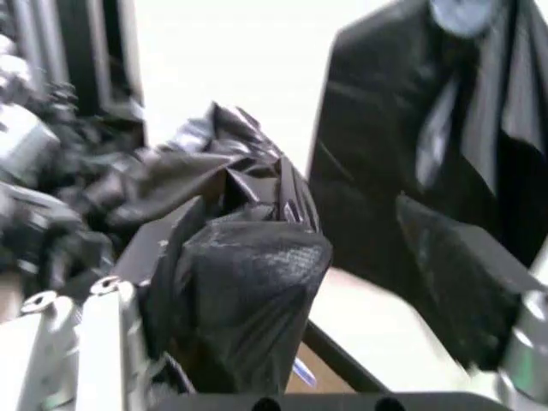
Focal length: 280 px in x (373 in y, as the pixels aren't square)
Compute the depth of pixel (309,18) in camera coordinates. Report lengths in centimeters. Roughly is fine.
Approximately 47 centimeters.
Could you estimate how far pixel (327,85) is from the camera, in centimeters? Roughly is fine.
Approximately 39 centimeters.
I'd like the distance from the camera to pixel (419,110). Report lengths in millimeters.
Approximately 342 millimeters.
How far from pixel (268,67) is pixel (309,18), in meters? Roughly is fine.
Approximately 0.11 meters.
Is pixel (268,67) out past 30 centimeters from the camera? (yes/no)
Yes.
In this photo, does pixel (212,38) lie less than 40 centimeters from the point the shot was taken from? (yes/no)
No.
